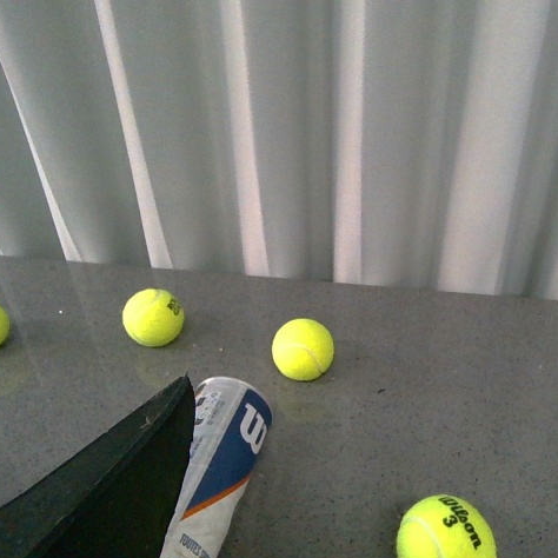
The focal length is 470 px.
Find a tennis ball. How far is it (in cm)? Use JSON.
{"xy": [444, 530], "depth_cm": 30.5}
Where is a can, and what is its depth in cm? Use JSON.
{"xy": [232, 412], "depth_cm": 38.4}
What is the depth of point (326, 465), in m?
0.43
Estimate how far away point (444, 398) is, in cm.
50.6
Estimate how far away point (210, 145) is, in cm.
66.3
